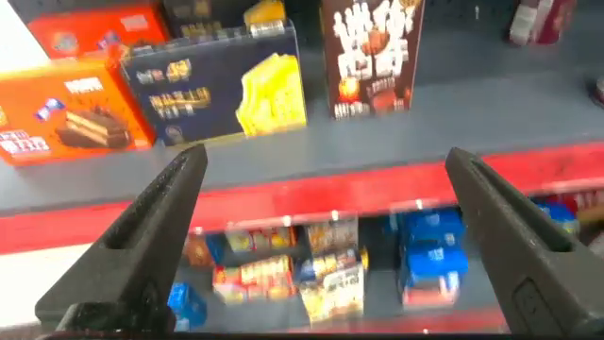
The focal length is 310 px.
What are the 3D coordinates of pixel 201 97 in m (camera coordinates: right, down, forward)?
(-0.098, -0.077, 0.310)

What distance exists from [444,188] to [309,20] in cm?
34.1

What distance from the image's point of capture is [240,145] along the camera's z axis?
34.2 cm

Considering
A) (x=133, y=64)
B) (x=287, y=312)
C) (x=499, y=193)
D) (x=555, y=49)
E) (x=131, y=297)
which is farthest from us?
(x=287, y=312)

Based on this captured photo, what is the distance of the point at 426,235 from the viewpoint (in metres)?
0.552

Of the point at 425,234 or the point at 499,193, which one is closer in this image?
the point at 499,193

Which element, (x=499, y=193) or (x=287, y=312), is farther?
(x=287, y=312)

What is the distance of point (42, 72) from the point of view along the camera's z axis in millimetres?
296

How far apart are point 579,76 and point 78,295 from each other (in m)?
0.505

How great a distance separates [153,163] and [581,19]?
640mm

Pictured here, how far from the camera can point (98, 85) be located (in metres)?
0.302

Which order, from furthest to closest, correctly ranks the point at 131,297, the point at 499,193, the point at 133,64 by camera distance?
the point at 133,64 > the point at 499,193 > the point at 131,297

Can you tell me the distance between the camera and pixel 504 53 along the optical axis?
421mm

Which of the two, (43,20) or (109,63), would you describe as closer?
(109,63)

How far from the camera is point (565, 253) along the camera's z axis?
75 millimetres

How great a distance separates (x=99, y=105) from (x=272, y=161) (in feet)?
0.612

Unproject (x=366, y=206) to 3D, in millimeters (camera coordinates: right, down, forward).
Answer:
(66, 31, 309)

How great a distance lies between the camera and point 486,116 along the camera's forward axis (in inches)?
13.21

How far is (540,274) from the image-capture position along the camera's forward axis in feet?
0.242

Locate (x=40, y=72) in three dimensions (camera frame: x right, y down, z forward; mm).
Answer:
(-249, -98, 297)

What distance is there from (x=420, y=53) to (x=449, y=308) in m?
0.481

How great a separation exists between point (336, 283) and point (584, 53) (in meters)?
0.478

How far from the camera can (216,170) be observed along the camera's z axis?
1.048ft
